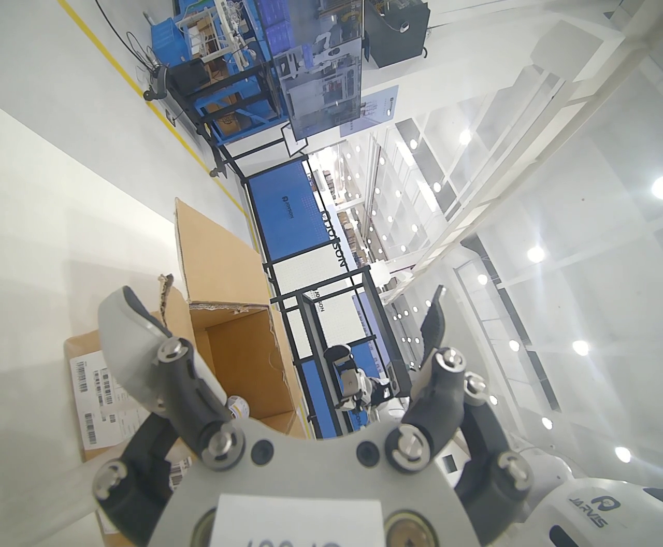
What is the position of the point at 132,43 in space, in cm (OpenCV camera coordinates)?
(-153.0, -194.2, 185.2)

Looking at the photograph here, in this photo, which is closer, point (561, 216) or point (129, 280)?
point (129, 280)

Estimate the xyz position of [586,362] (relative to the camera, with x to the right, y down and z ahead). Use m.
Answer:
(4.656, 1.455, 3.918)

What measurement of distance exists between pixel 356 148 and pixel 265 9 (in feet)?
10.18

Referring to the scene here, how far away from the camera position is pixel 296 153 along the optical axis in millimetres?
3474

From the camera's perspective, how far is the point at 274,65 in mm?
2058

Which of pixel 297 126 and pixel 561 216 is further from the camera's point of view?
pixel 561 216

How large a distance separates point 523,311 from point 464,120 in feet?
11.84

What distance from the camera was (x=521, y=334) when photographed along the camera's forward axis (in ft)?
15.53

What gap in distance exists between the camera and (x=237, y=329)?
552 millimetres

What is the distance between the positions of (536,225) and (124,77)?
5856 millimetres

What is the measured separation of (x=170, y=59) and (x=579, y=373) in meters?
7.44

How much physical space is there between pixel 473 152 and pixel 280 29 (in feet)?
13.08

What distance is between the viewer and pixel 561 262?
4.04 meters

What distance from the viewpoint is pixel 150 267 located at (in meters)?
0.44

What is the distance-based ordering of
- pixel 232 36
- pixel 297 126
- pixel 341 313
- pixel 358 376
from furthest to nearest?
pixel 341 313 → pixel 297 126 → pixel 232 36 → pixel 358 376

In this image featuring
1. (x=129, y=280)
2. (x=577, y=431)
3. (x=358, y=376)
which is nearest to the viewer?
(x=129, y=280)

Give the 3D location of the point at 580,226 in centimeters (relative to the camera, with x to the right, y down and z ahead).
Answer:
(452.0, -88.1, 394.7)

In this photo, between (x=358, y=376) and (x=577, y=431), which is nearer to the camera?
(x=358, y=376)

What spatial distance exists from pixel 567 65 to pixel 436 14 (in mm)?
2011

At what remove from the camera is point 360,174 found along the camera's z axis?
15.806 feet

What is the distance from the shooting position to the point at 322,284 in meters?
1.18

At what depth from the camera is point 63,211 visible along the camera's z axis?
30.4 centimetres
